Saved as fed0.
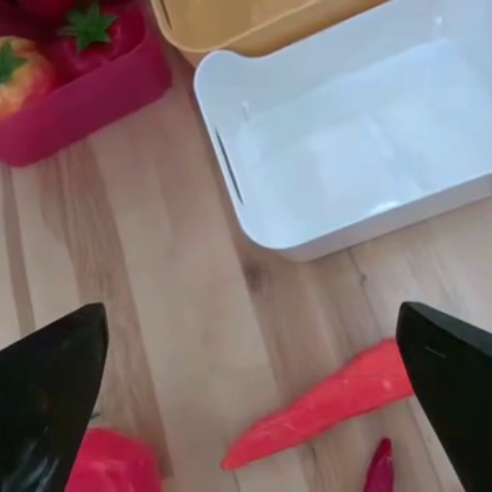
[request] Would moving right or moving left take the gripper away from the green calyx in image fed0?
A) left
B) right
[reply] B
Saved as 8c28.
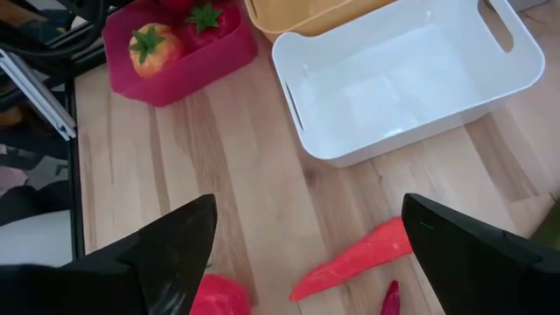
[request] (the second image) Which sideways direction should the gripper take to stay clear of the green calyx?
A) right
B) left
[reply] A
